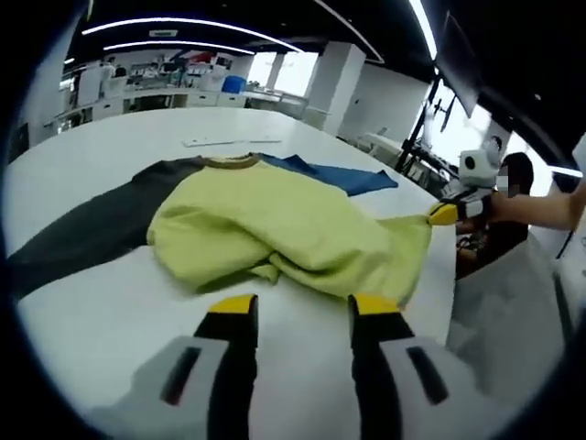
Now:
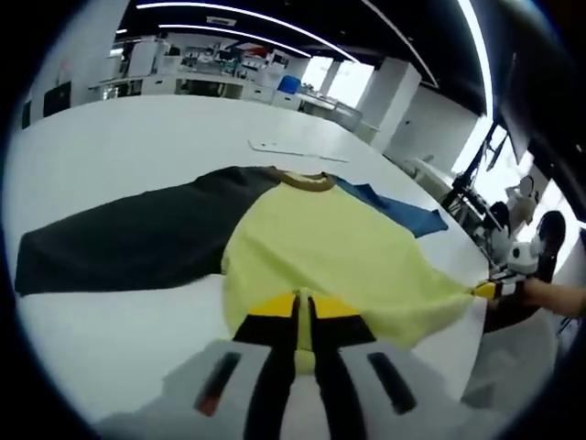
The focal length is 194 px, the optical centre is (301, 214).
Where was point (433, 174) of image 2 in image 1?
[388, 145]
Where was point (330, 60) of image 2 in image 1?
[274, 53]
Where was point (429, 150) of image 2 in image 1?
[382, 124]
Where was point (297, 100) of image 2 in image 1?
[242, 98]
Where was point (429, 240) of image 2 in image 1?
[372, 196]
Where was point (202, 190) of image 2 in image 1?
[136, 185]
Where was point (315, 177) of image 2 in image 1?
[241, 157]
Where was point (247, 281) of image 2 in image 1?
[163, 244]
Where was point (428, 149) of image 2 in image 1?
[381, 123]
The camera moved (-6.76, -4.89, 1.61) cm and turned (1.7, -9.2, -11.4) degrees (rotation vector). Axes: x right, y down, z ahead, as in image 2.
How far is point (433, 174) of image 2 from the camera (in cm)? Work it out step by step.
In image 1: (388, 145)
Lens distortion: too large to triangulate
Depth by eye ≈ 180.9 cm
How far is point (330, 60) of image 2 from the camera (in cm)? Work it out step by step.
In image 1: (274, 53)
Lens distortion: too large to triangulate
Depth by eye ≈ 521.7 cm
